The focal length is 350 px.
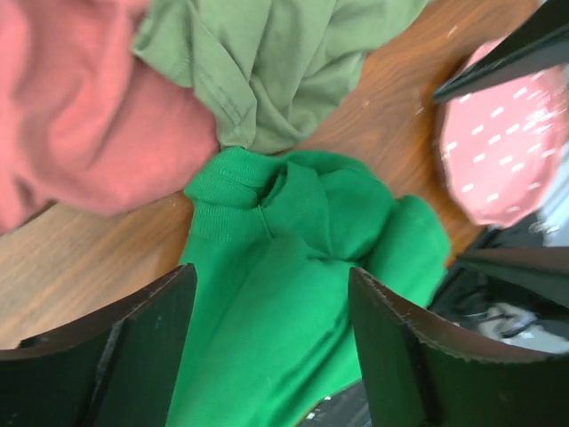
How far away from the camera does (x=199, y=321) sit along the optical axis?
0.726 feet

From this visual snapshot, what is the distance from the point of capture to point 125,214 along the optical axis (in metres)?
0.243

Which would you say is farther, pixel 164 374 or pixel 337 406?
pixel 337 406

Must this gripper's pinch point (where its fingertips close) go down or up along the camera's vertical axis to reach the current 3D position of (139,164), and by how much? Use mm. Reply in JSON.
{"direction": "up", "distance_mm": 57}

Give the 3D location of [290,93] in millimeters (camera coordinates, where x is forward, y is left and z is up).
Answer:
(225, 0, 80)

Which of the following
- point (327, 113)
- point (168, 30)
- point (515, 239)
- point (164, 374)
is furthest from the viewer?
point (515, 239)

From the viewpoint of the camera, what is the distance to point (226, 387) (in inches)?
8.17

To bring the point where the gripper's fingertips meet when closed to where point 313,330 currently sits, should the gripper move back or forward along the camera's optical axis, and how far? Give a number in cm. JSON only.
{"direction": "forward", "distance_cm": 7.2}

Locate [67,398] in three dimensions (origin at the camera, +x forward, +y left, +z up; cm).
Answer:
(6.1, 4.0, -3.2)

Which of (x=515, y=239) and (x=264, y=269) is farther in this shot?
(x=515, y=239)

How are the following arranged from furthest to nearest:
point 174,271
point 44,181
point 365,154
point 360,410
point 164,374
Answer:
point 360,410 → point 365,154 → point 44,181 → point 174,271 → point 164,374

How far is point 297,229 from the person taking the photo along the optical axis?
246 millimetres

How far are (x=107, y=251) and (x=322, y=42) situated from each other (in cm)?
20.8

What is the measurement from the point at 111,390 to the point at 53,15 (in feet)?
0.620

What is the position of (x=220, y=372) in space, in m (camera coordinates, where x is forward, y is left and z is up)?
(0.208, 0.042, -0.094)

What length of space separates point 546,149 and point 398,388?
449 millimetres

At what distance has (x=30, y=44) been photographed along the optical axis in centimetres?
16.8

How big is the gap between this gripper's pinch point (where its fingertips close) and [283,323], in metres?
0.074

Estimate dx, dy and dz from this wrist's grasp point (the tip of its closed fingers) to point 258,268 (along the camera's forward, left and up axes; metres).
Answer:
(0.069, 0.012, -0.008)

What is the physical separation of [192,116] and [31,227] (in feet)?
0.412

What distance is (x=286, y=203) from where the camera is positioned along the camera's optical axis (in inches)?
9.48

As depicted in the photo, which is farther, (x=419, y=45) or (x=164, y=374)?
(x=419, y=45)

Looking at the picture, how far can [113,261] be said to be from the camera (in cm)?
24.3

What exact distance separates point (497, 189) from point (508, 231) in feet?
0.188

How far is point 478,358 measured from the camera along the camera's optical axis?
0.162 feet

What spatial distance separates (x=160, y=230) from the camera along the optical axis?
0.254m

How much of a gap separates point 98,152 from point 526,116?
0.436m
